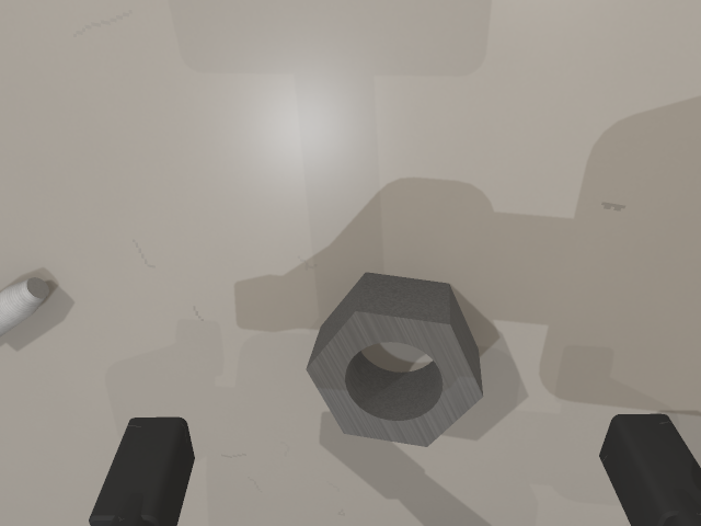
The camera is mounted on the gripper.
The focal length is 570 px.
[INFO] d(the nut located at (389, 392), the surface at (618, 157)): 6.9 cm.
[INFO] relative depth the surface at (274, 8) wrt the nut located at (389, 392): -2.6 cm.
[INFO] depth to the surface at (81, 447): 16.6 cm.
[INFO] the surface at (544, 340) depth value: 12.9 cm.
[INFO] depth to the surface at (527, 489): 15.0 cm.
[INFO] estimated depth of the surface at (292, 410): 14.9 cm.
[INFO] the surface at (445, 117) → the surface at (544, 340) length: 5.5 cm.
